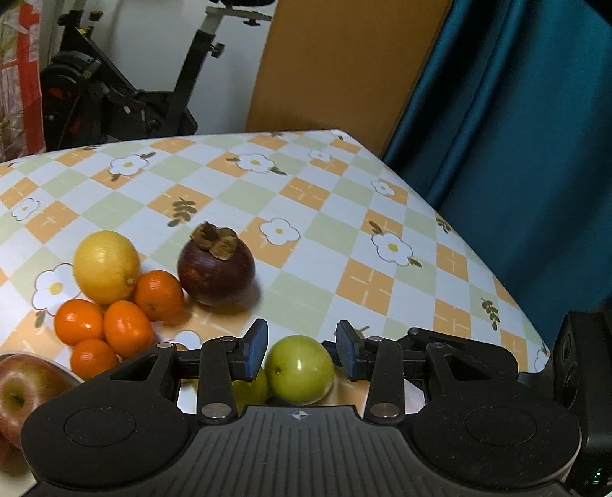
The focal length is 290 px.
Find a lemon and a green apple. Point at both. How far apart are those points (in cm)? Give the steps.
Lemon: pixel (107, 263), depth ≈ 16.5 cm
Green apple: pixel (298, 364), depth ≈ 16.0 cm
Difference in the image plane ≈ 14.5 cm
Depth difference = 16.5 − 16.0 = 0.5 cm
Total distance = √(difference in the image plane² + depth difference²) = √(14.5² + 0.5²) = 14.5 cm
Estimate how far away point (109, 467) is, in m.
0.036
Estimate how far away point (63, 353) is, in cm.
15.2
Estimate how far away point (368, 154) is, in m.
0.529
